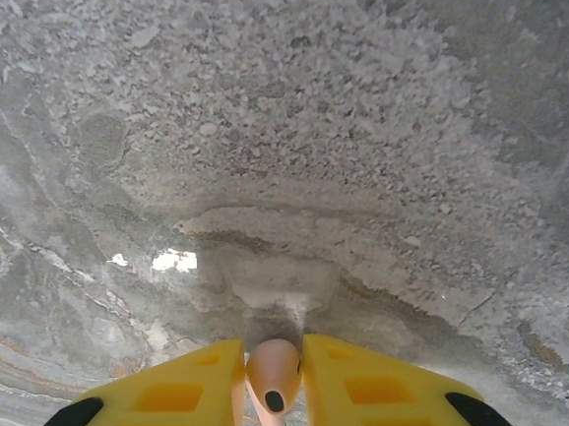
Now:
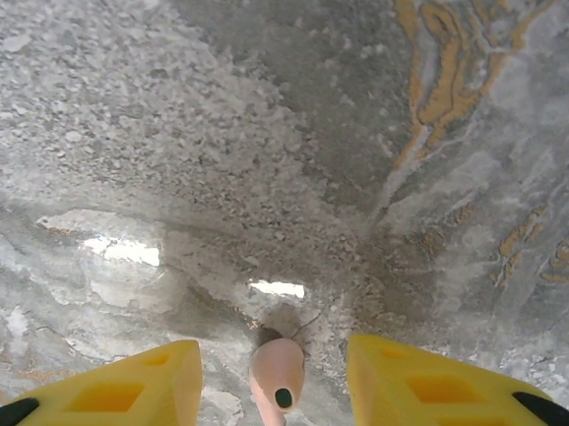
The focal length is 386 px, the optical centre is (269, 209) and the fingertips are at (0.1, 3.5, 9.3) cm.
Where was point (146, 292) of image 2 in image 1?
[292, 290]
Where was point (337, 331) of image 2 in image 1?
[514, 310]
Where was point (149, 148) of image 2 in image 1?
[292, 129]
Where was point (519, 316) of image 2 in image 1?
out of view
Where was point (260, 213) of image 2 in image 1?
[421, 185]
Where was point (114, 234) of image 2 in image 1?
[256, 230]
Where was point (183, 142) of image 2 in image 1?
[331, 116]
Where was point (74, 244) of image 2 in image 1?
[213, 246]
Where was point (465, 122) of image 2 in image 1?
out of view
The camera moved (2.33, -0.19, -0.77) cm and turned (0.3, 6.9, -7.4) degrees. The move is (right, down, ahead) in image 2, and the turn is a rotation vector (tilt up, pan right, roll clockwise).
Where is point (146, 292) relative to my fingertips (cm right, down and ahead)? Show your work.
Same point in image 1: (292, 290)
Lens distortion: small
Corrected for the turn = (292, 290) rotated by (-0.3, -6.9, 7.4) degrees = (235, 292)
Parallax in x = 235 - 146 = 89 px
Pixels from centre = 235 - 269 = -34 px
Depth = (focal length · move right - pixels from centre · move ahead) / parallax = (386 · 2.33 - (-34) · (-0.77)) / 89 = (899.38 - 26.18) / 89 = 873.2 / 89 = 9.8 cm
Right of the camera = (x - centre x) · depth / focal length = (146 - 269) · 9.8 / 386 = -3.1 cm
Down from the camera = (y - centre y) · depth / focal length = (292 - 209) · 9.8 / 386 = 2.1 cm
From the fingertips = (right, down, depth) - fingertips = (-3.1, 2.1, 9.8) - (0.1, 3.5, 9.3) = (-3.2, -1.4, 0.5) cm
Is that point where the fingertips would close? maybe
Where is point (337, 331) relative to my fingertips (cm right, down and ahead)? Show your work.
Same point in image 1: (514, 310)
Lens distortion: small
Corrected for the turn = (514, 310) rotated by (-0.3, -6.9, 7.4) degrees = (440, 332)
Parallax in x = 440 - 337 = 103 px
Pixels from centre = 440 - 269 = 171 px
Depth = (focal length · move right - pixels from centre · move ahead) / parallax = (386 · 2.33 - 171 · (-0.77)) / 103 = (899.38 - (-131.67)) / 103 = 1031.05 / 103 = 10.0 cm
Right of the camera = (x - centre x) · depth / focal length = (337 - 269) · 10.0 / 386 = 1.8 cm
Down from the camera = (y - centre y) · depth / focal length = (331 - 209) · 10.0 / 386 = 3.2 cm
From the fingertips = (right, down, depth) - fingertips = (1.8, 3.2, 10.0) - (0.1, 3.5, 9.3) = (1.7, -0.3, 0.7) cm
Is that point where the fingertips would close? maybe
